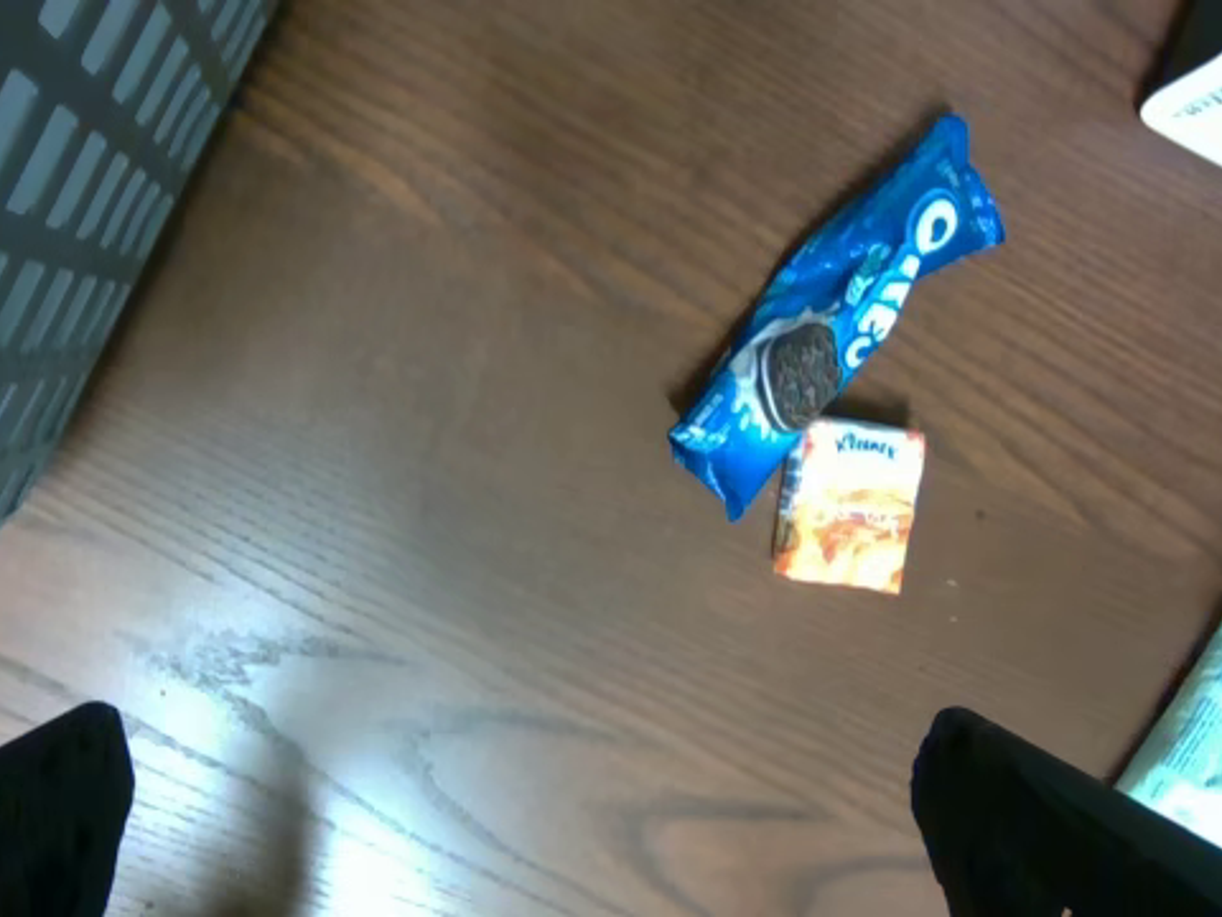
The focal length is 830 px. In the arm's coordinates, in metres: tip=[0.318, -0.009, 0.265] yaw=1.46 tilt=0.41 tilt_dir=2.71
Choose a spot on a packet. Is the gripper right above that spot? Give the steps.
Packet: at (922, 220)
Where the gripper would land: (430, 496)
Error right in the image ≈ 0.199 m
Error up in the image ≈ 0.119 m
Image right, in the arm's axes = (cos(yaw), sin(yaw)) = (cos(1.46), sin(1.46)) = (0.111, 0.994)
Image up, in the arm's axes = (-sin(yaw), cos(yaw)) = (-0.994, 0.111)
Move = error right × image right + error up × image up = 0.199 × (0.111, 0.994) + 0.119 × (-0.994, 0.111) = (-0.096, 0.211) m
Goal = tip + move = (0.318, -0.009) + (-0.096, 0.211) = (0.222, 0.202) m
Distance to move = √((-0.096)² + 0.211²) = 0.232 m
Lined up (within 0.02 m)? 0.232 ≥ 0.02, so no
